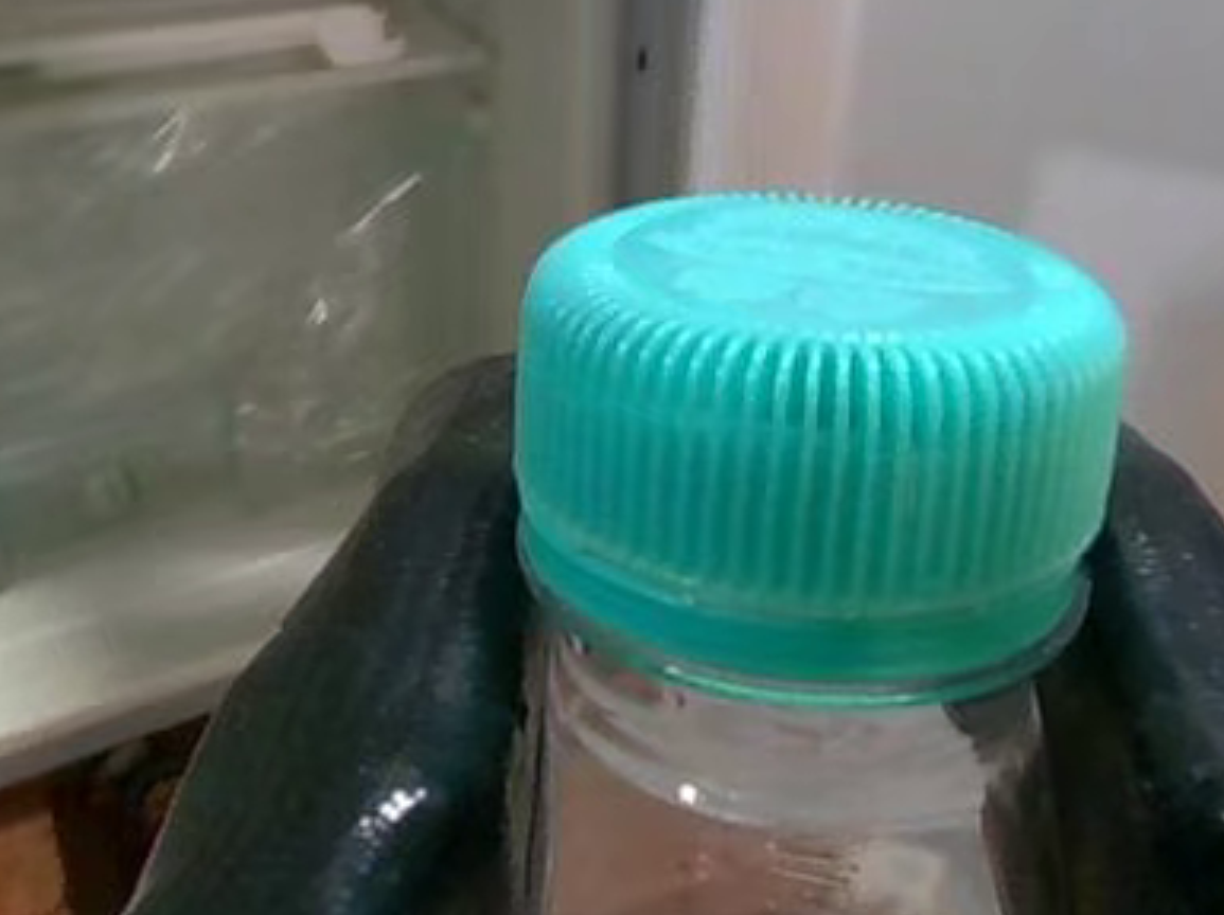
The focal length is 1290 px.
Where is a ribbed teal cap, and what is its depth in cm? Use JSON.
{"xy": [815, 427], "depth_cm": 5.8}
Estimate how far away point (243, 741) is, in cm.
5.9
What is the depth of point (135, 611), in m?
0.545
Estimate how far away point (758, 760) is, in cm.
6.8
